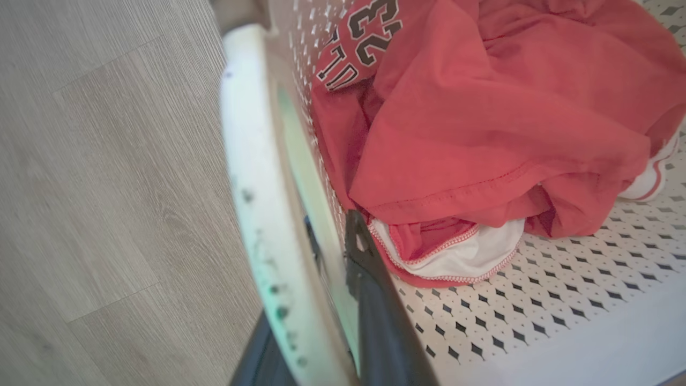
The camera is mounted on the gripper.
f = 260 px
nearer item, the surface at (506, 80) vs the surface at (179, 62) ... the surface at (506, 80)
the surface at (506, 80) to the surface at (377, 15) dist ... 2.9 inches
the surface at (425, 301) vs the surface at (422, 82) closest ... the surface at (422, 82)
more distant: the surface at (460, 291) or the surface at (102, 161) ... the surface at (102, 161)
